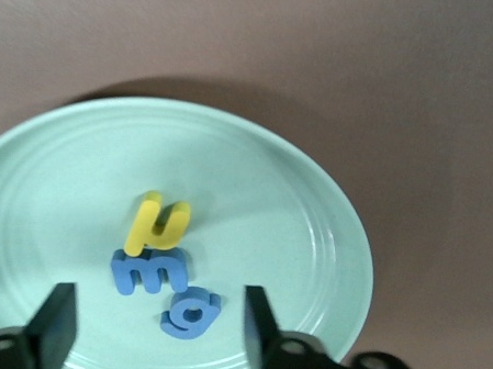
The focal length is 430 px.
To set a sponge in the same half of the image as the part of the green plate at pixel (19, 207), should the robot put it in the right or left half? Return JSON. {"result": "left"}
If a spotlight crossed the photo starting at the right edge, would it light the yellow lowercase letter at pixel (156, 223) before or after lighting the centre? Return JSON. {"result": "after"}
